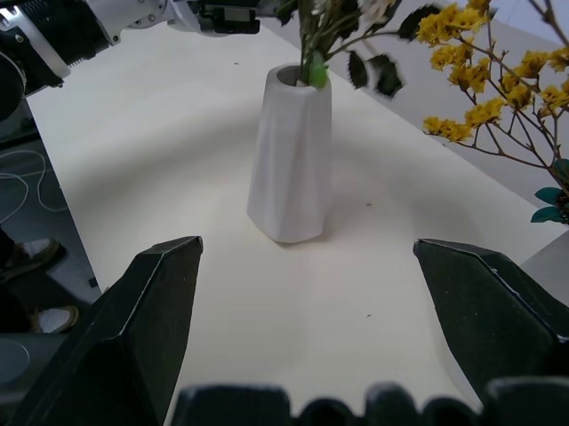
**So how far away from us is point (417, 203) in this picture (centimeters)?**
The camera is 36.6 centimeters from point (417, 203).

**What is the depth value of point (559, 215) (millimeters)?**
171 millimeters or so.

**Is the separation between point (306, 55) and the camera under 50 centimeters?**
yep

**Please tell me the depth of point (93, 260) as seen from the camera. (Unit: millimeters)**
That's 304 millimeters.

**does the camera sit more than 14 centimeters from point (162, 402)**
nope

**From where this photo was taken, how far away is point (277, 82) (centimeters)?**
Close to 23.5 centimeters.

